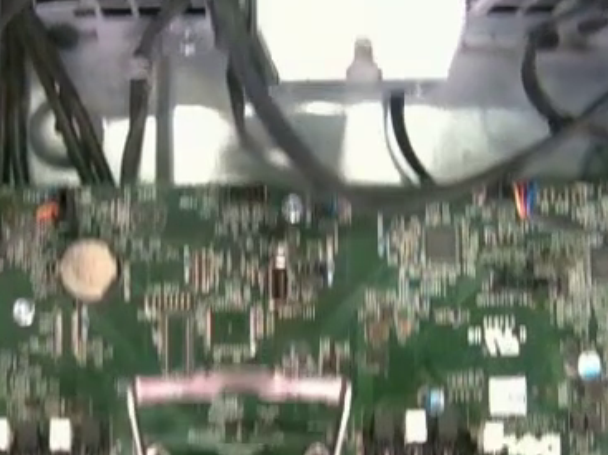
**Please report the distance between the lens and point <275, 379>.
A: 10.7 centimeters
B: 22.6 centimeters**
B

**Kindly provide the distance between point <471, 376> and point <406, 397>.
A: 4.5 centimeters
B: 0.7 centimeters
C: 1.3 centimeters
D: 2.4 centimeters**
D

**Taking depth into account, what's the distance between point <33, 232> and point <275, 379>?
A: 15.1 centimeters
B: 34.7 centimeters
C: 22.9 centimeters
D: 9.9 centimeters**
D

